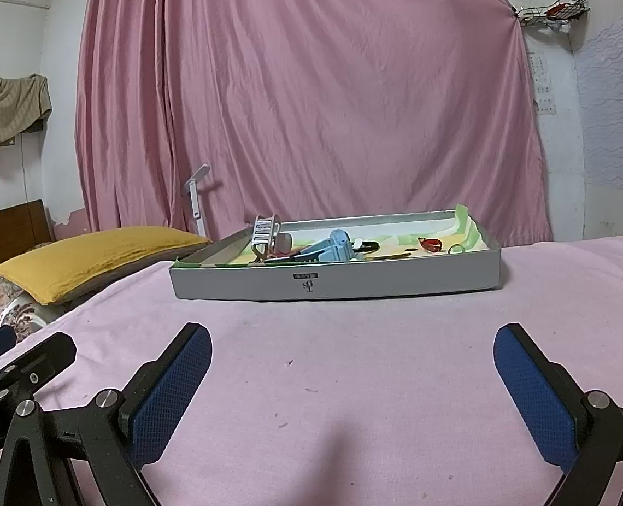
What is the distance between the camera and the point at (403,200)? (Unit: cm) The camera is 129 cm from the point at (403,200).
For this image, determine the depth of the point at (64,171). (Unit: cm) Its depth is about 192 cm.
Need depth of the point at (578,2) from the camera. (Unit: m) 0.65 m, roughly.
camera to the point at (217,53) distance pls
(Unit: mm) About 1317 mm.
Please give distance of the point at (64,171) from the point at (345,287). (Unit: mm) I get 2526 mm.
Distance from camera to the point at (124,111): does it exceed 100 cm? Yes.
